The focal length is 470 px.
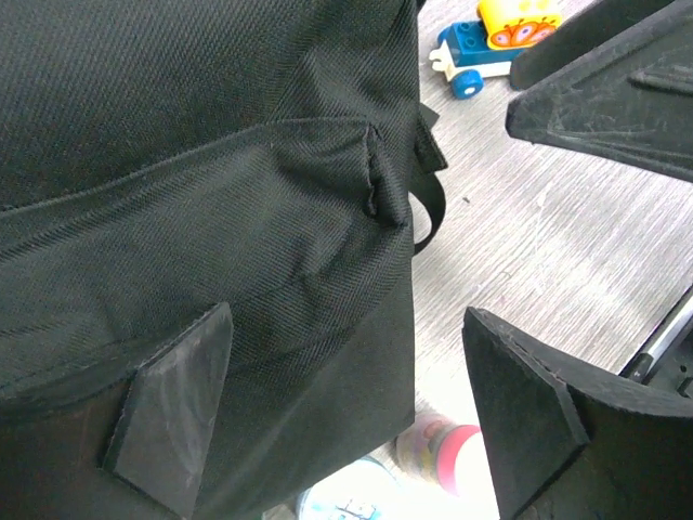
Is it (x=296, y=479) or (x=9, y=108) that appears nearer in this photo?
(x=9, y=108)

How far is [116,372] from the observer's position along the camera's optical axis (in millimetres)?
91

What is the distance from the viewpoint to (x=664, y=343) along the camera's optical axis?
0.399 metres

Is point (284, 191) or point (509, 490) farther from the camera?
point (284, 191)

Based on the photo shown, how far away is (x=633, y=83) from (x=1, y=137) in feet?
0.557

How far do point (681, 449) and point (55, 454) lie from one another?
0.077 m

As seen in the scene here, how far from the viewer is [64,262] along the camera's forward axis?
0.150m

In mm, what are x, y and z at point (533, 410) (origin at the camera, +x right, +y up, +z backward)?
(37, -30, -91)

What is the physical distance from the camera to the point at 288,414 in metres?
0.173

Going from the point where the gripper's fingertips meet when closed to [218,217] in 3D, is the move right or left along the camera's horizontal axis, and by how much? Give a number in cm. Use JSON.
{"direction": "left", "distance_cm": 4.2}

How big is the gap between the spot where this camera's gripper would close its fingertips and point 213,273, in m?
0.047

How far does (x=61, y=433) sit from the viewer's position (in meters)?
0.063

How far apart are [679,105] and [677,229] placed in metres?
0.370

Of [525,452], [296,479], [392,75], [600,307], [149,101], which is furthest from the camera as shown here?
[600,307]

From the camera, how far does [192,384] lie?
0.371 ft

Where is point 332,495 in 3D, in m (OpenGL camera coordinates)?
(-0.008, -0.136, -0.269)

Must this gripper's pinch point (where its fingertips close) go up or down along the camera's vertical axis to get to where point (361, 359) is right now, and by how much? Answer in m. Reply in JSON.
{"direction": "down", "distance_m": 0.027}

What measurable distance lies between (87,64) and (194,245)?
0.064 meters

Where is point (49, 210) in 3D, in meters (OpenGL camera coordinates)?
(-0.092, 0.015, -0.145)

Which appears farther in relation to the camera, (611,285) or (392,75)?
(611,285)

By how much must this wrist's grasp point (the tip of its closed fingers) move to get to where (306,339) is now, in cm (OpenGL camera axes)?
(-1.2, -0.8, -0.6)

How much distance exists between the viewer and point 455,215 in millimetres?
401

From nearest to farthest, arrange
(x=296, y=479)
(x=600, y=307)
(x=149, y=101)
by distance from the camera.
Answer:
1. (x=149, y=101)
2. (x=296, y=479)
3. (x=600, y=307)

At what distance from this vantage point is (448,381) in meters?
0.364

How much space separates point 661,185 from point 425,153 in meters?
0.381

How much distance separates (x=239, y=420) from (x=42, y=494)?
102mm

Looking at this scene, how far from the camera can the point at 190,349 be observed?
11.2cm
